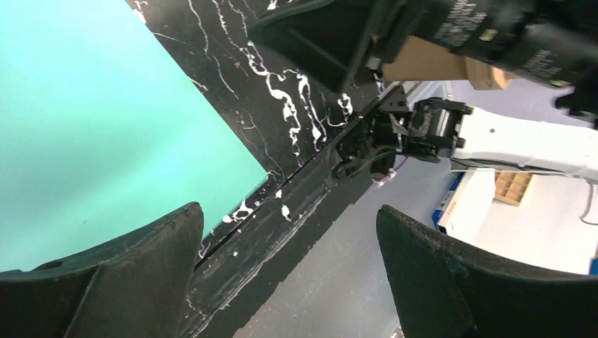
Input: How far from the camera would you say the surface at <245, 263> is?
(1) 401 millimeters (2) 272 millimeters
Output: 1
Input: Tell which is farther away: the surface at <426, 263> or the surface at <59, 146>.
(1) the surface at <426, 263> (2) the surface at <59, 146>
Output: 2
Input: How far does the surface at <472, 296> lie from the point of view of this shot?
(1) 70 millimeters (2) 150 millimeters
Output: 1
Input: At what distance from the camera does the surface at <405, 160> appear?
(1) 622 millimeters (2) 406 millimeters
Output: 1
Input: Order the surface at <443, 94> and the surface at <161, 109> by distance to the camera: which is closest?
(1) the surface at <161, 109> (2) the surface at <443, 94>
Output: 1
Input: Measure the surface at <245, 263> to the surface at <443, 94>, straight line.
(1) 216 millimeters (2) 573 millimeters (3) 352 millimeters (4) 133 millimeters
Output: 2
